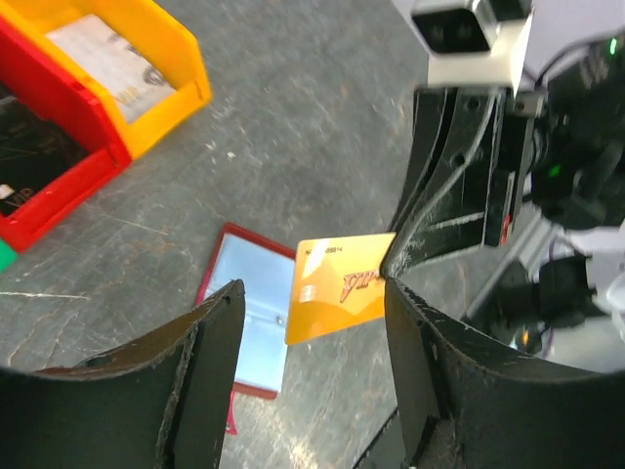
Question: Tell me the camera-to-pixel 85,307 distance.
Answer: around 324 millimeters

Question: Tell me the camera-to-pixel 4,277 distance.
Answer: around 303 millimeters

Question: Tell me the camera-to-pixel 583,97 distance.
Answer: around 251 millimeters

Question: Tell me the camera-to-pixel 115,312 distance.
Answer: around 334 millimeters

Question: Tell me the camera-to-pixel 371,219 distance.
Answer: around 521 millimeters

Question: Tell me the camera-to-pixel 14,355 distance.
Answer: around 291 millimeters

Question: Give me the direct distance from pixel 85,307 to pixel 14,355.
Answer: around 57 millimeters

